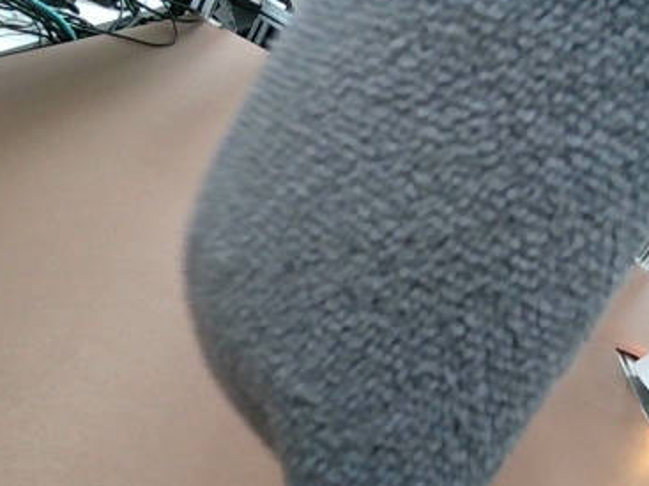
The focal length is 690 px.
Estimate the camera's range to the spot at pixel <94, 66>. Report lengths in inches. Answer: 39.2 in
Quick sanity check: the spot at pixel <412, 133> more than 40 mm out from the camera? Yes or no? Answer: yes
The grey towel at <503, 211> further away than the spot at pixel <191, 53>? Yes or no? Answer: no
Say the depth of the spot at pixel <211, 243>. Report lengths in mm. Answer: 97 mm
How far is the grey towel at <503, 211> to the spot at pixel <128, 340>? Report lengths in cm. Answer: 51.0 cm
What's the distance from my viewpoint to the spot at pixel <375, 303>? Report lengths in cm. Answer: 8.5 cm
